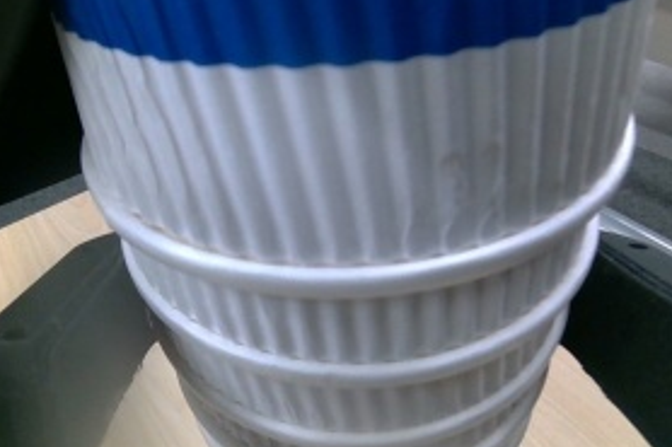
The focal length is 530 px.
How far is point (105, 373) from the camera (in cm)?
7.4
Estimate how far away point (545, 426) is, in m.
0.32
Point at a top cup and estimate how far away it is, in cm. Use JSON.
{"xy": [354, 93], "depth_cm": 4.3}
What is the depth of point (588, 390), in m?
0.34
